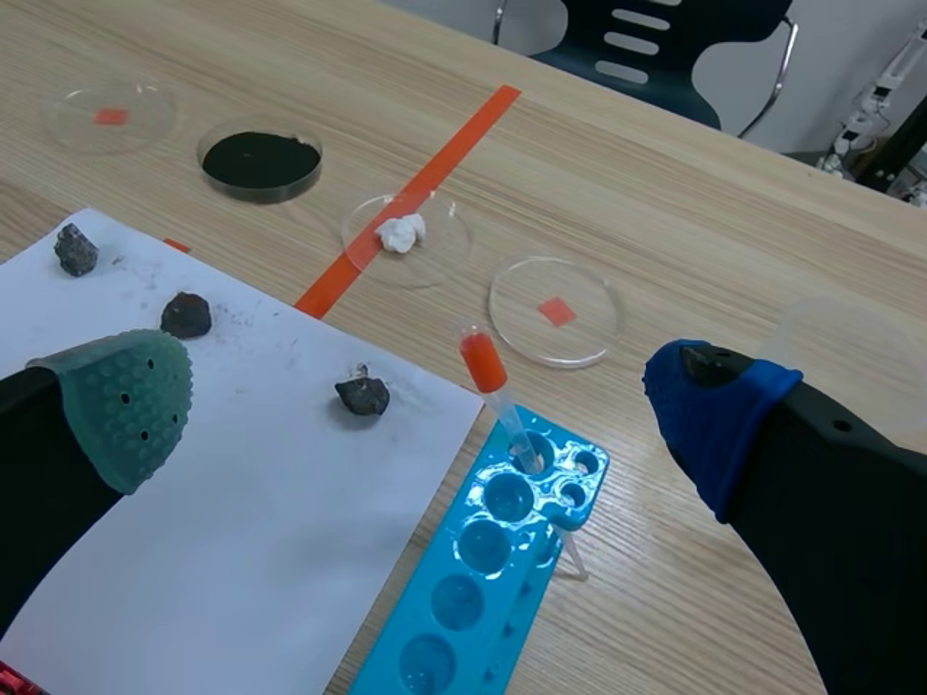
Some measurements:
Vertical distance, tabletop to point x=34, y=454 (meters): 0.206
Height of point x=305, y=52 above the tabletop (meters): 0.000
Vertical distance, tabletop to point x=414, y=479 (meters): 0.000
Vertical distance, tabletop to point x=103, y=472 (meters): 0.194
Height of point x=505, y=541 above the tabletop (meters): 0.072
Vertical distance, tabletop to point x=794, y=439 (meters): 0.220
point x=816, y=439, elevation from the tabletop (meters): 0.224
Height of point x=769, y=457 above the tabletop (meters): 0.213
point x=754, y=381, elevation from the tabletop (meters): 0.218
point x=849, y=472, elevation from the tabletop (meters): 0.226
